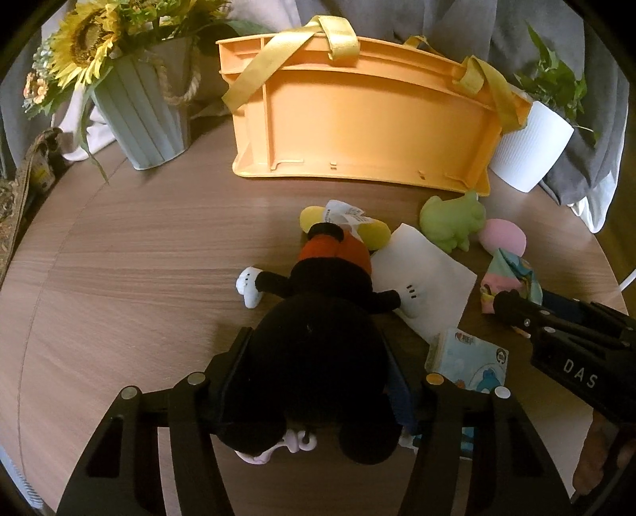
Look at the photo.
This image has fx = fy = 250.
Point <307, 60> closer than point <180, 197>? Return JSON. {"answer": true}
Tell me the distance from the viewpoint to point <208, 268>. I need it in mm. Return JSON. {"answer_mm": 169}
How far away does point <127, 285> sit from the point where this was shot? I need it in mm. Return JSON. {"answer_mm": 156}
How much more distant than point <233, 270> is point <189, 128>? I need it in mm. Return JSON. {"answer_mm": 94}
Point <254, 470> — depth? I need it in mm. Return JSON. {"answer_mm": 97}
